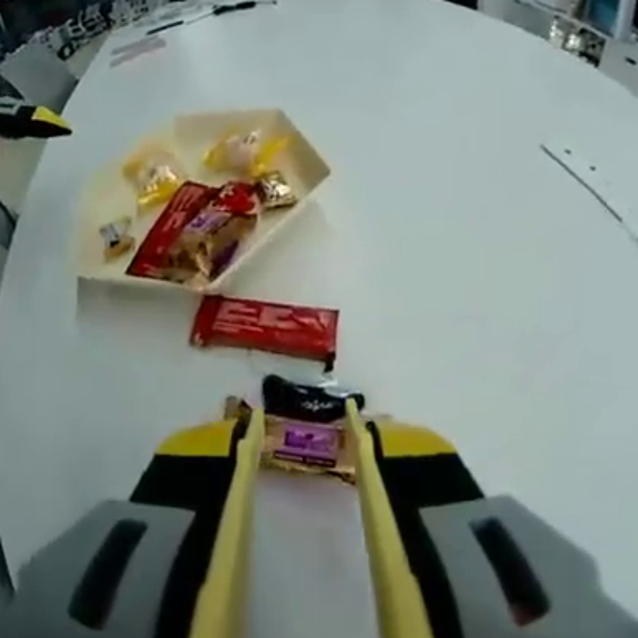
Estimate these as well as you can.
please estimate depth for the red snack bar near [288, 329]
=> roughly 18.5 cm
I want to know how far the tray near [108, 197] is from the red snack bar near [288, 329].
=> roughly 21.6 cm
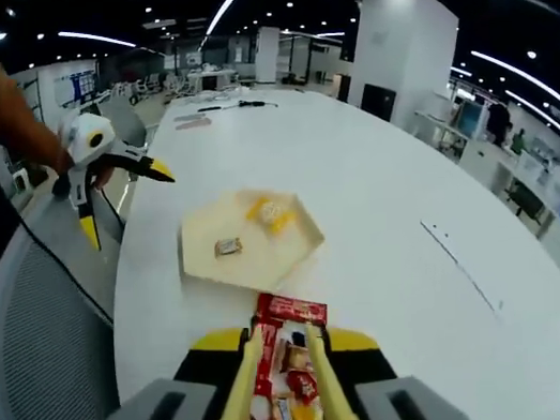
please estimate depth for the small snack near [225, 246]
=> roughly 32.1 cm
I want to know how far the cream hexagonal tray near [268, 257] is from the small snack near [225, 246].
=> roughly 6.5 cm
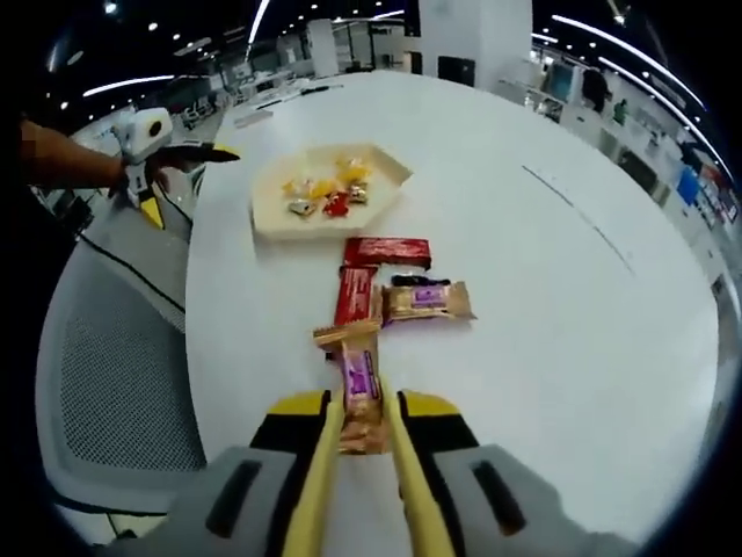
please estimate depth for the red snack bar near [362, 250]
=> roughly 23.8 cm
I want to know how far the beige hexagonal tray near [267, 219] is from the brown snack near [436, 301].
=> roughly 22.5 cm
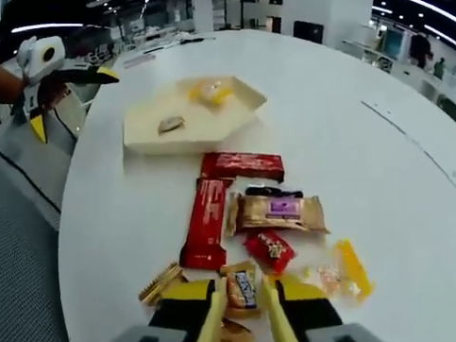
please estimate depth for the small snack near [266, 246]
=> roughly 14.3 cm
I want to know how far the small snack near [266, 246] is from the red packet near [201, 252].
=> roughly 5.0 cm
